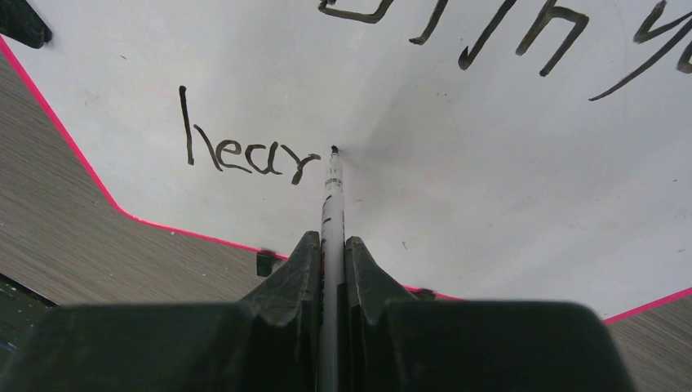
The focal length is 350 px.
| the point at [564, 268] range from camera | 23.4cm |
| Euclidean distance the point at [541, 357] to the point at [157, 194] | 28.0cm |
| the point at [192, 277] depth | 34.2cm |
